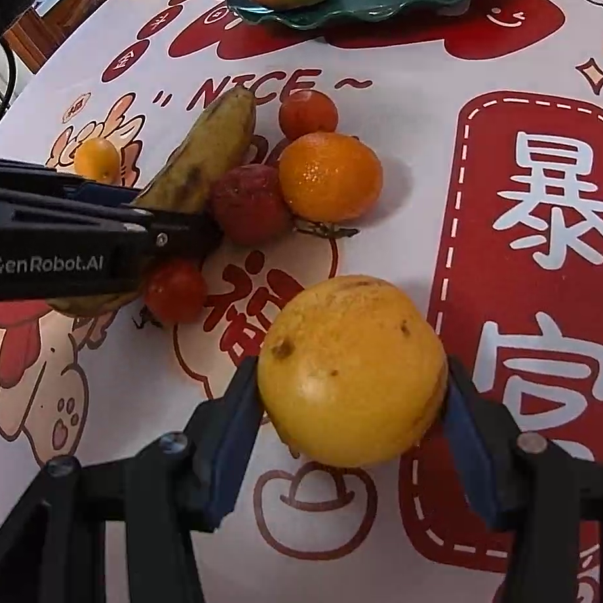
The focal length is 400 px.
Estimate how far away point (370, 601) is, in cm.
10.0
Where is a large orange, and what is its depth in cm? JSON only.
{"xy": [329, 174], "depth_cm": 14.3}
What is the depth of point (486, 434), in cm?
8.0
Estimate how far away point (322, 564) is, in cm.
10.9
